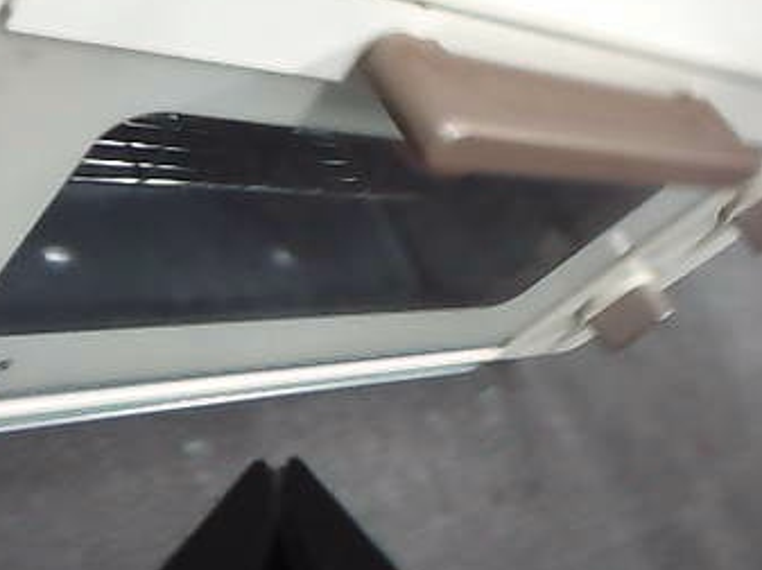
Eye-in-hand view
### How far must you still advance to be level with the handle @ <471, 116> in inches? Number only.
3.5

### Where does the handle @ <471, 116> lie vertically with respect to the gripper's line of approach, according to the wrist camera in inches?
up: 1.0

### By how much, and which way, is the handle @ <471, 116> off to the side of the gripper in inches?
right: 1.4

